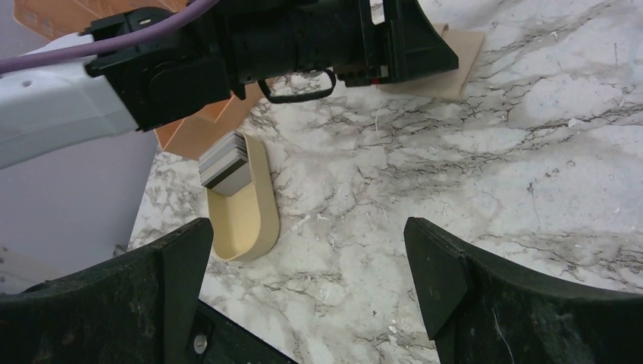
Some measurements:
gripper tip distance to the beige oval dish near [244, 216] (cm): 36.6
